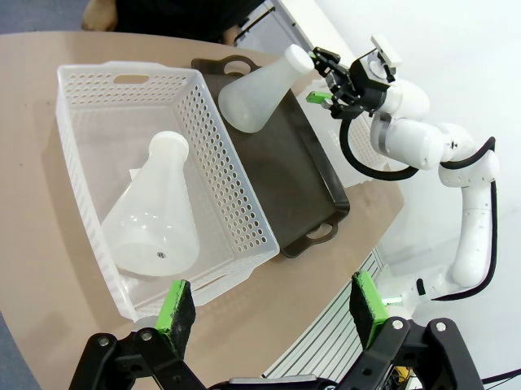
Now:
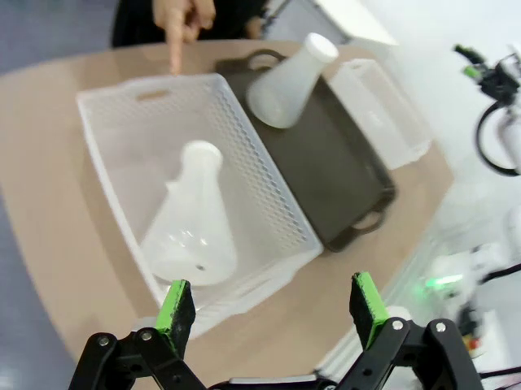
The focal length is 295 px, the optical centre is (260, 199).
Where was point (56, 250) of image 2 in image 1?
[12, 223]
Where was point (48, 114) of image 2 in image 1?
[23, 82]
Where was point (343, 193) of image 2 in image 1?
[298, 203]
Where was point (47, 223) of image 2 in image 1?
[7, 192]
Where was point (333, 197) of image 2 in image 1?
[289, 205]
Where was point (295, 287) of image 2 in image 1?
[248, 288]
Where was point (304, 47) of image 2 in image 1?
[284, 57]
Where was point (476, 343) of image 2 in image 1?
hidden
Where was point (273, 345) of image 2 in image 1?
[224, 345]
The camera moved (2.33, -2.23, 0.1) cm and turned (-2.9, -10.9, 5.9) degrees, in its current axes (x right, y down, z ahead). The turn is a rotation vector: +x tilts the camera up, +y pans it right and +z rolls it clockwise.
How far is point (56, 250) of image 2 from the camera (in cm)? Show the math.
Same point in image 1: (12, 223)
Lens distortion: too large to triangulate
Depth ≈ 28.0 cm
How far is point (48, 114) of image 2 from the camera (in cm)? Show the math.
Same point in image 1: (23, 82)
Lens distortion: too large to triangulate
Depth ≈ 32.1 cm
